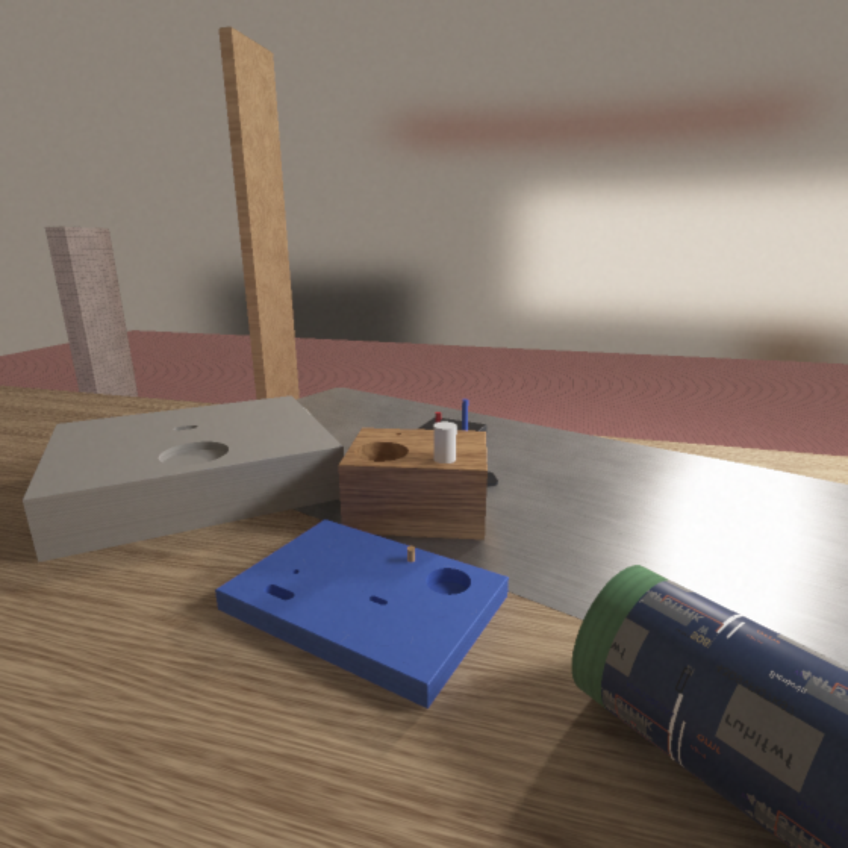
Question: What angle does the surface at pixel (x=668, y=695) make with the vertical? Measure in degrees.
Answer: ~21 deg

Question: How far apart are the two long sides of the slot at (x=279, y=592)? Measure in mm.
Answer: ~8mm

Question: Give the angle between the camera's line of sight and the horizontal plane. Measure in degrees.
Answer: ~18 deg

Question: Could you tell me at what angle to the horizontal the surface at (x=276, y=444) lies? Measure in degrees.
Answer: ~0 deg

